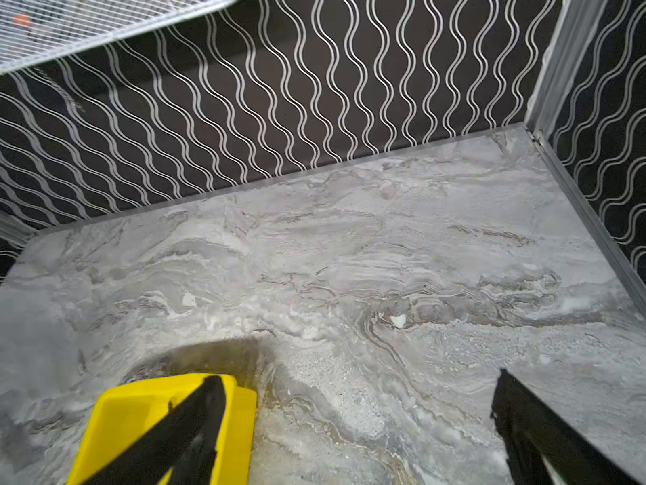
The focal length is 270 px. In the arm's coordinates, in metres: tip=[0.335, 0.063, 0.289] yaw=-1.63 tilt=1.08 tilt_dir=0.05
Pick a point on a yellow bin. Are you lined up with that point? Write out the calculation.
Yellow bin: at (130, 408)
Going straight down, the gripper lands at: (404, 421)
Gap right in the image ≈ -0.352 m
Gap up in the image ≈ 0.016 m
Image right, in the arm's axes = (cos(yaw), sin(yaw)) = (cos(-1.63), sin(-1.63)) = (-0.059, -0.998)
Image up, in the arm's axes = (-sin(yaw), cos(yaw)) = (0.998, -0.059)
Move = gap right · image right + gap up · image up = -0.352 · (-0.059, -0.998) + 0.016 · (0.998, -0.059) = (0.037, 0.350) m
Goal = tip + move = (0.335, 0.063) + (0.037, 0.350) = (0.372, 0.413) m
Length of the move = √(0.037² + 0.350²) = 0.352 m
Lined up (within 0.02 m)? 0.352 ≥ 0.02, so no
